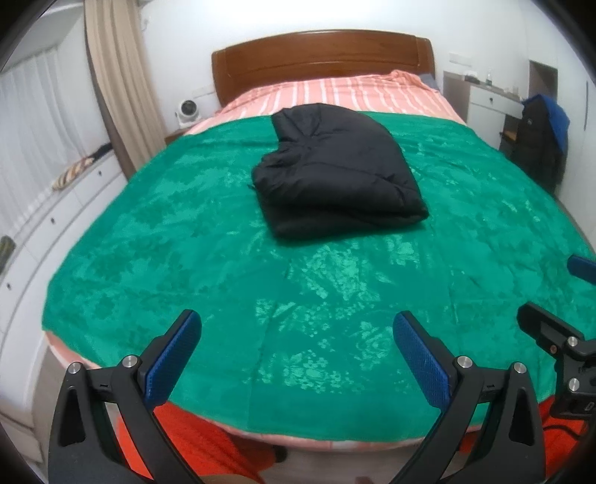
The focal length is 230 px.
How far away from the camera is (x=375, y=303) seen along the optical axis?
0.849 feet

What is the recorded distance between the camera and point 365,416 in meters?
0.170

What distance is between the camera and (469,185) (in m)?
0.414

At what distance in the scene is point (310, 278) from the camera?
0.300 m

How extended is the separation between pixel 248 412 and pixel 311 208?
26.8 centimetres

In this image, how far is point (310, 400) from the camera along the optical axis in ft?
0.625

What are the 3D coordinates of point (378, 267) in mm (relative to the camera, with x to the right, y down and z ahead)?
(112, 25, 294)

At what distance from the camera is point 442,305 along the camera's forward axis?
23.6 cm

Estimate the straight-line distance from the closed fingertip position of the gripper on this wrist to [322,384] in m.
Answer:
0.127

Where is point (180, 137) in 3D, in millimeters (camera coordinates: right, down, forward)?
(-709, -684, 1172)

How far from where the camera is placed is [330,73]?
1.398 m

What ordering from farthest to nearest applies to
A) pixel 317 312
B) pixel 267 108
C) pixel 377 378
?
pixel 267 108 → pixel 317 312 → pixel 377 378

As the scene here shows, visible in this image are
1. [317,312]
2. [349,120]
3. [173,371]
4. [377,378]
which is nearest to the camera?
[173,371]

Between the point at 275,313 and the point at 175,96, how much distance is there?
2444 millimetres

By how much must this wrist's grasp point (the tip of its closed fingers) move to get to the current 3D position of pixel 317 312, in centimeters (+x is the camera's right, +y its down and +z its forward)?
(2.6, 4.1, 13.2)

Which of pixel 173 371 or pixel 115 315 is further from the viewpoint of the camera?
pixel 115 315

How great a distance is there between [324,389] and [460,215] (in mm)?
370

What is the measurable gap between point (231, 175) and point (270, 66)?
1551 millimetres

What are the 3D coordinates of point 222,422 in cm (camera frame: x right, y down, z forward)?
(-7.5, 18.1, 17.9)

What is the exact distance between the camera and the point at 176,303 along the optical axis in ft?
0.958

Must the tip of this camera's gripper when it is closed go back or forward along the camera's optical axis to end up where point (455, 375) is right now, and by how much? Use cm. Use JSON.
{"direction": "back", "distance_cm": 7.4}

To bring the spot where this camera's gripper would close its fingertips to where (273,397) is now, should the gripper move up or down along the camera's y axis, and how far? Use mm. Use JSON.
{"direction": "down", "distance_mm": 115}

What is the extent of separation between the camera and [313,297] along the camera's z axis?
279mm

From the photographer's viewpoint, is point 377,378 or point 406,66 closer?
point 377,378

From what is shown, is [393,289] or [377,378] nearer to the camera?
[377,378]

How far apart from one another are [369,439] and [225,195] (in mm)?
510

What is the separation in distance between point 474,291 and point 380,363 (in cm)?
16.6
